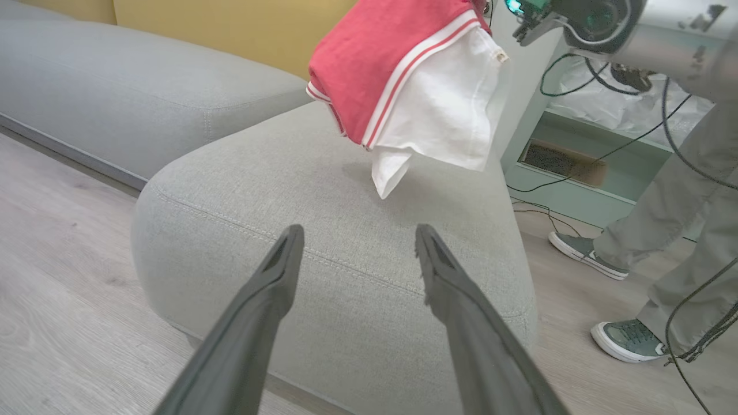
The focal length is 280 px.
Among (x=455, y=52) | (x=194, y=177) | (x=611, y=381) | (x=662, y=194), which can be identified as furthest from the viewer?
(x=662, y=194)

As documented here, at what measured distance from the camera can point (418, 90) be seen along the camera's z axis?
0.915ft

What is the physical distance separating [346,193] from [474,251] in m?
0.18

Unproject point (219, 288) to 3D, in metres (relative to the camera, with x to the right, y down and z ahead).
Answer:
(-0.181, 0.112, 0.346)

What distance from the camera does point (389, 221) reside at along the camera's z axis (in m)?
0.35

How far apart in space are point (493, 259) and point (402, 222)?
120 millimetres

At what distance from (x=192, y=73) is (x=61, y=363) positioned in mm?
668

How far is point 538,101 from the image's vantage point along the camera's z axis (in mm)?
1232

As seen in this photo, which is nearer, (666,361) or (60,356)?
(60,356)

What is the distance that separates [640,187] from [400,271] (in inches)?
58.56

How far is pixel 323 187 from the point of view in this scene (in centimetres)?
38.1

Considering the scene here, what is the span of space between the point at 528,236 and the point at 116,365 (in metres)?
1.23

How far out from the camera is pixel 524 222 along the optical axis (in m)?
1.17

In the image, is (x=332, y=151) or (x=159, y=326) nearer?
(x=332, y=151)

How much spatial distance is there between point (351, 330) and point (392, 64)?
0.28 m

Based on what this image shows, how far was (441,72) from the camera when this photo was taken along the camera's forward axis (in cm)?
27.6

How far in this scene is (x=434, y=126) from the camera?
0.28 meters

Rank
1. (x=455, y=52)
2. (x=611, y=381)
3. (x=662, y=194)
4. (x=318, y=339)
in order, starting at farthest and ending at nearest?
(x=662, y=194) → (x=611, y=381) → (x=318, y=339) → (x=455, y=52)

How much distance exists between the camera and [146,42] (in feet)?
2.98

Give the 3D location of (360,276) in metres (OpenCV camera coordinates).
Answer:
(-0.007, 0.086, 0.306)

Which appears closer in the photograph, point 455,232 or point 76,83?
point 455,232

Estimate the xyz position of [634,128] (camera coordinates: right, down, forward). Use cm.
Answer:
(108.4, -28.2, 109.3)

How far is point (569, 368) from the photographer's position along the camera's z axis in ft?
2.07
